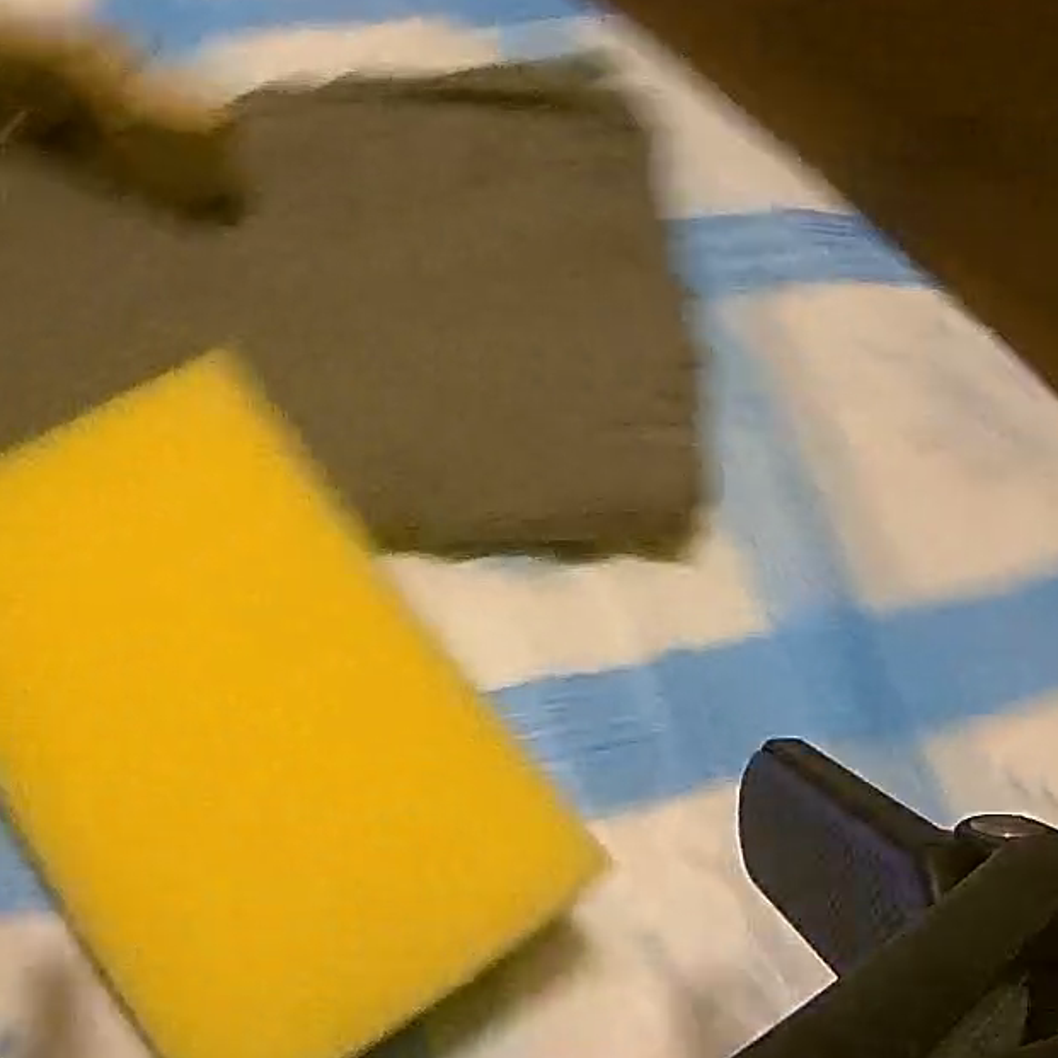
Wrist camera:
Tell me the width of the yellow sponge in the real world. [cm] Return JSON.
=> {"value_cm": 6.6}
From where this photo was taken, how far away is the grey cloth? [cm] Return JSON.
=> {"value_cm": 27.8}
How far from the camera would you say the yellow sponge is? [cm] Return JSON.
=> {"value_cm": 17.4}
